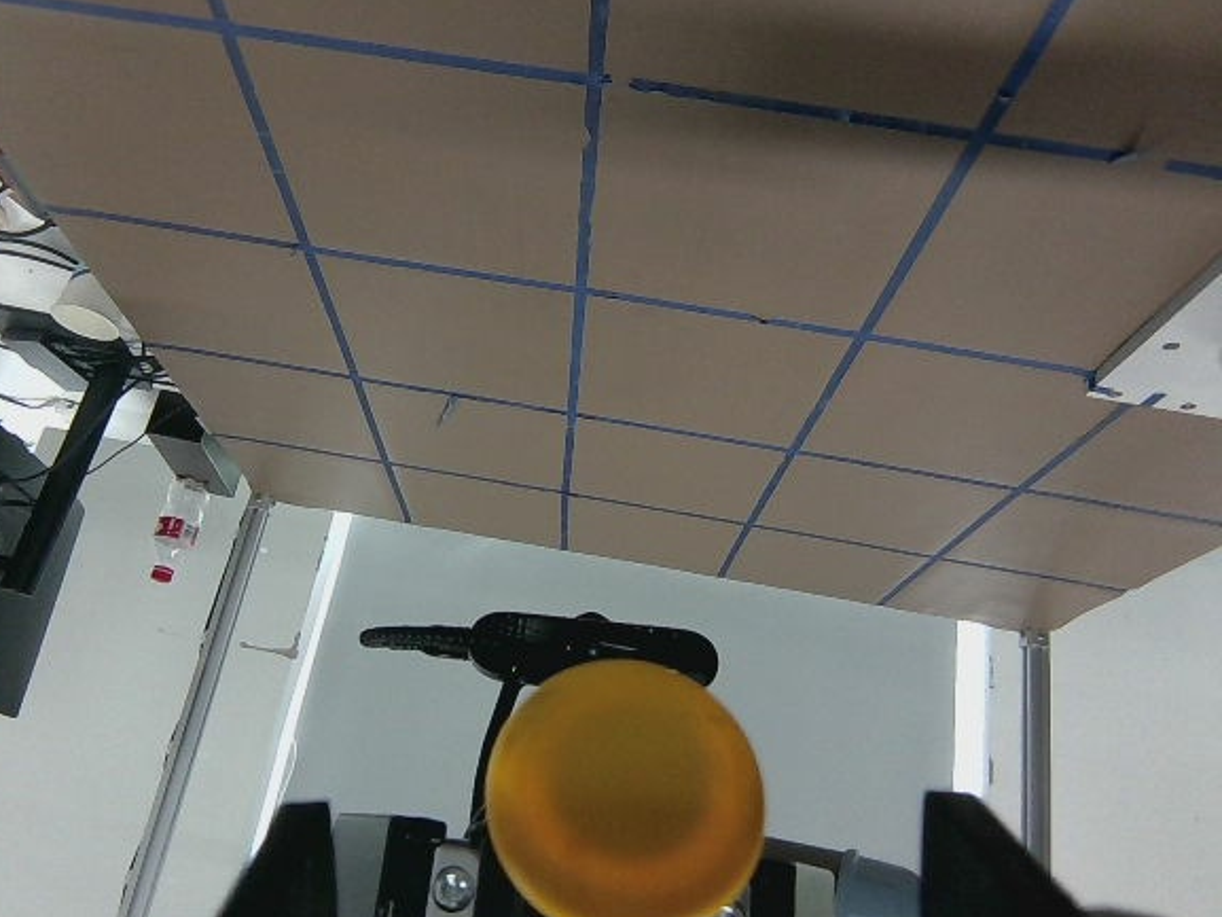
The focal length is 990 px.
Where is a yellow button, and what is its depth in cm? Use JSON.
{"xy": [625, 799], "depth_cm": 22.4}
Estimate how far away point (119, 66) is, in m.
0.68
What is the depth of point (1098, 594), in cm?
127.8
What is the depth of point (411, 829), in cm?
29.1
